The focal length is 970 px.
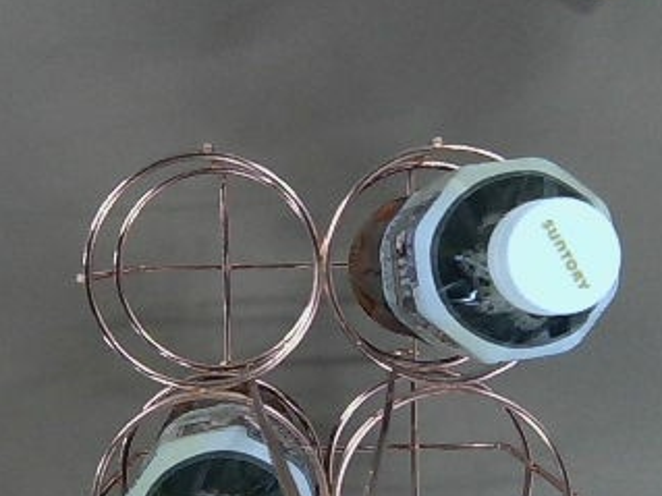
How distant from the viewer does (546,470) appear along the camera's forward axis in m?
0.526

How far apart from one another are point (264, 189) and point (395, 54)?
0.096 meters

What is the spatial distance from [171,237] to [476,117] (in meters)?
0.169

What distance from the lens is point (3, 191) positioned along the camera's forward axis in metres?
0.491

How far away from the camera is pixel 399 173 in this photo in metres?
0.504

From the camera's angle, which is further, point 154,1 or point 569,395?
point 569,395

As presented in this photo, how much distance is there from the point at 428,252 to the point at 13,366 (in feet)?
0.906

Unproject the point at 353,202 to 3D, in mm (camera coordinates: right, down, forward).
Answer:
(12, -24, 503)

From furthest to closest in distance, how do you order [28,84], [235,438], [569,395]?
[569,395]
[28,84]
[235,438]

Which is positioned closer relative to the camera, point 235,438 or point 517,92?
point 235,438

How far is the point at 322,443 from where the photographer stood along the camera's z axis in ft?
1.685

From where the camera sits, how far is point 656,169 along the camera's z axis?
1.681ft

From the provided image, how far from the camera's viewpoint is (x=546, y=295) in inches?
11.37

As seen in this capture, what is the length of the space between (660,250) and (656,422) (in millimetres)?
93

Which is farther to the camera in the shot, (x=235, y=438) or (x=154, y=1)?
(x=154, y=1)

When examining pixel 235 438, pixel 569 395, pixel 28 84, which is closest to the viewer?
pixel 235 438

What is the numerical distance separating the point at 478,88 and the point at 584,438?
195 millimetres

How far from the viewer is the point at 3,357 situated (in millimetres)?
499

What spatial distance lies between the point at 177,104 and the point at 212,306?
0.347 ft

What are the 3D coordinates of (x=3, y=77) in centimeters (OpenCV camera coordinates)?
(-16.7, -8.7, 48.6)

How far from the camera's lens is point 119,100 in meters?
0.491

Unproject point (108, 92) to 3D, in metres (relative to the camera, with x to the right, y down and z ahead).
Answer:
(-0.113, -0.079, 0.490)

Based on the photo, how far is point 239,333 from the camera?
1.660ft
